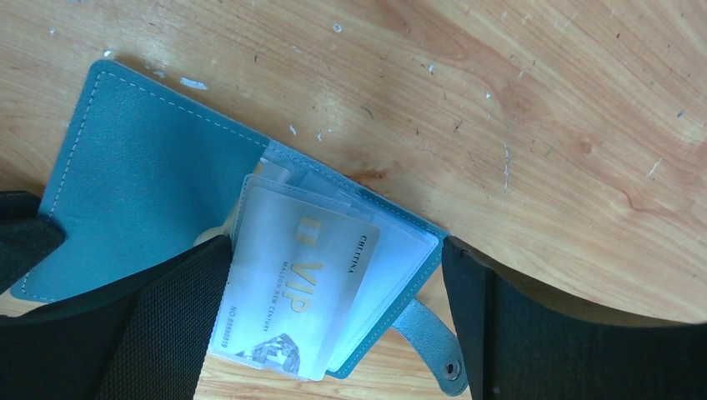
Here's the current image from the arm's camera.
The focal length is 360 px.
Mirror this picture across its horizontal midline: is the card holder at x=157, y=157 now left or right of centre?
left
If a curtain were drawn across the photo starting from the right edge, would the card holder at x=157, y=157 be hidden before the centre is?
no
